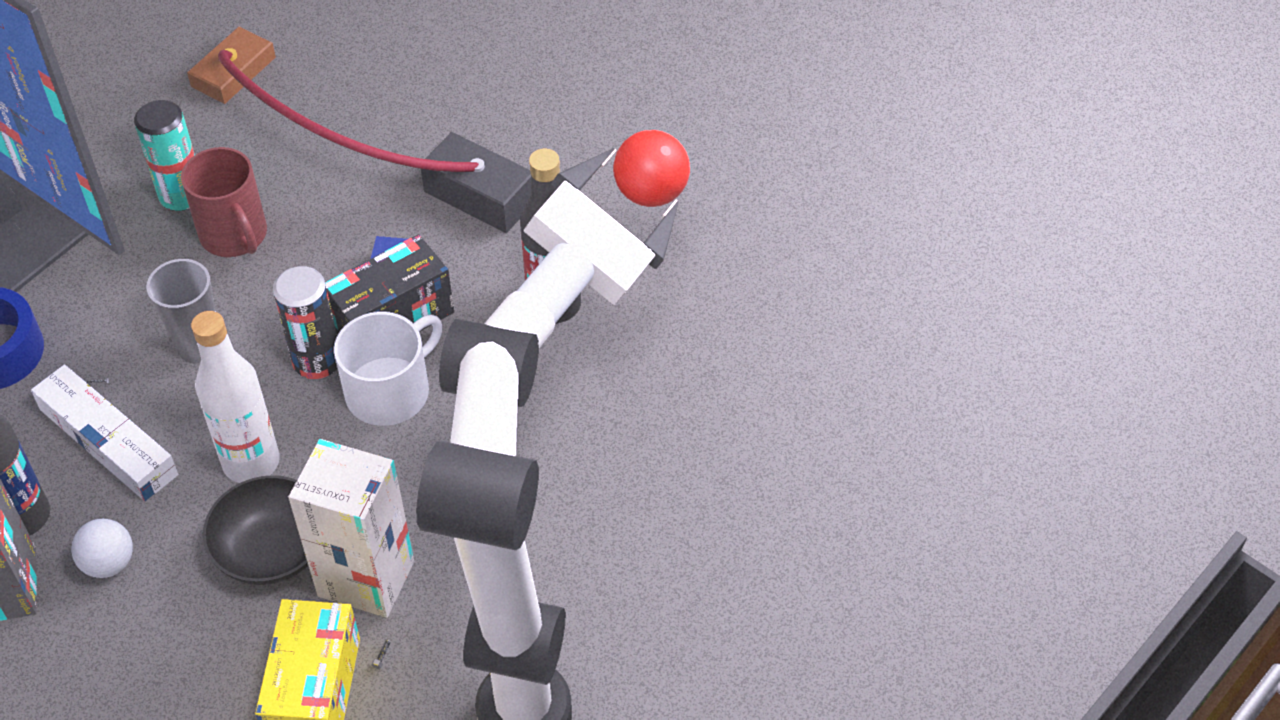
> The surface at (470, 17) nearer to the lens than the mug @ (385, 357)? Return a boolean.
False
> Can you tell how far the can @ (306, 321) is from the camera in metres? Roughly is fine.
1.9
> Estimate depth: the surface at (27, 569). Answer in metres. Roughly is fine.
1.8
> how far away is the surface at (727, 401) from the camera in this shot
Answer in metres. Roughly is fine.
2.0
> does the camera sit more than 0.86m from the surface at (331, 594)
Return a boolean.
True
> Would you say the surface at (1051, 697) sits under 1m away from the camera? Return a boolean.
False
